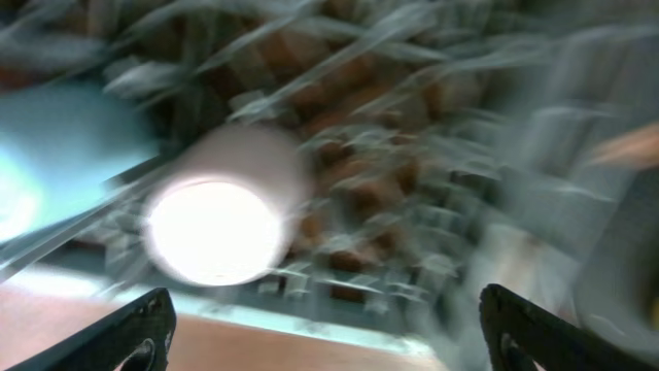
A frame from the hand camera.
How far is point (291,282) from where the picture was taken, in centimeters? 26 cm.
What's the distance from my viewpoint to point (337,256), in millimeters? 263 mm.
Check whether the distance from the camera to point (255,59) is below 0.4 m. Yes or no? Yes.
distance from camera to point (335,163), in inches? 10 in.
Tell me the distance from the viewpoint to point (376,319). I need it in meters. 0.27 m.
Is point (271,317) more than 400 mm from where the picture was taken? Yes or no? No.
